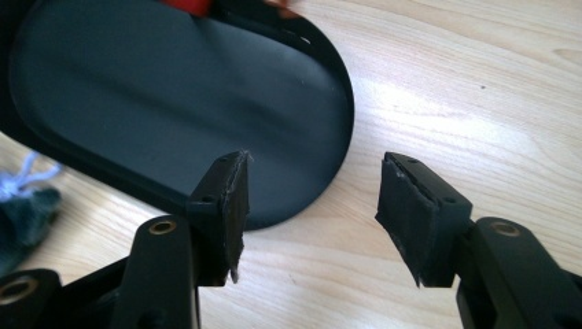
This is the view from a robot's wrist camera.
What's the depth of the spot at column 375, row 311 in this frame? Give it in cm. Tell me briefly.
19.9 cm or so.
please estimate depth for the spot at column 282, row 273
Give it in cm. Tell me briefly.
About 20.9 cm from the camera.
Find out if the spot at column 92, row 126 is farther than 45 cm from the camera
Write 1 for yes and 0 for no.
0
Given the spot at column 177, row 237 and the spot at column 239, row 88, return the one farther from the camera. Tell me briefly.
Farther: the spot at column 239, row 88
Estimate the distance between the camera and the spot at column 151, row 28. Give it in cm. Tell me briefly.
23.7 cm.
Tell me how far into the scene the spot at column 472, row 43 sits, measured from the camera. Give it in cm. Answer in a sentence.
The depth is 20.8 cm.
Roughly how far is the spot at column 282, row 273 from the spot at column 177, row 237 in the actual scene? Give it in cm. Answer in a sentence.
It comes to 15.5 cm.
